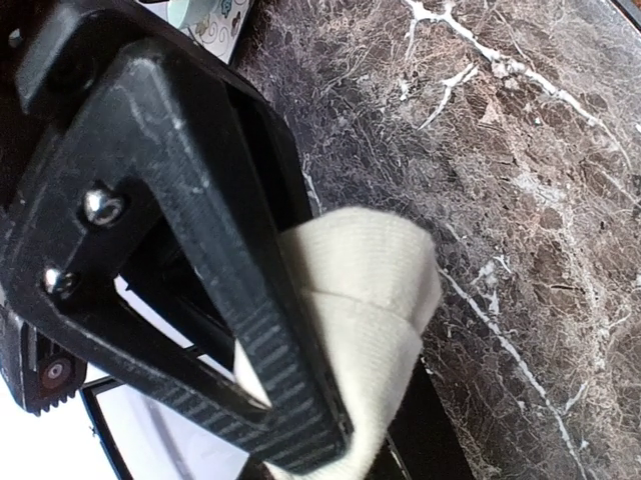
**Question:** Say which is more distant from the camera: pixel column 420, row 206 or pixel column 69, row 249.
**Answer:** Pixel column 420, row 206

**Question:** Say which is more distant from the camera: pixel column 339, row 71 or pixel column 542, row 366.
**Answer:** Pixel column 339, row 71

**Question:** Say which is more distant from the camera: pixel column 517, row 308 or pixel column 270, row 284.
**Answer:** Pixel column 517, row 308

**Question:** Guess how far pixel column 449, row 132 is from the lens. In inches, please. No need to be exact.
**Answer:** 9 inches

